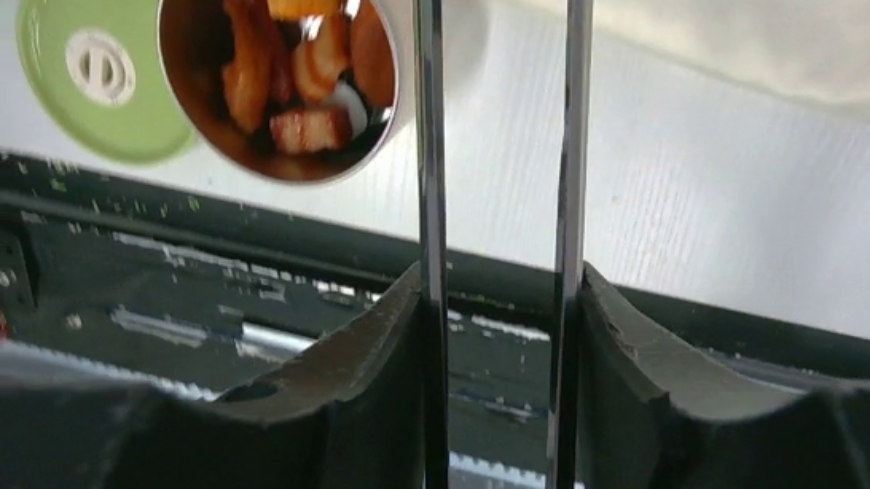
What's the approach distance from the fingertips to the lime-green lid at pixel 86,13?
The gripper's remaining advance to be level with the lime-green lid at pixel 86,13 is 20.9 cm.
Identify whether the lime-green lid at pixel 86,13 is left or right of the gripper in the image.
To center on the lime-green lid at pixel 86,13, the arm must translate left.
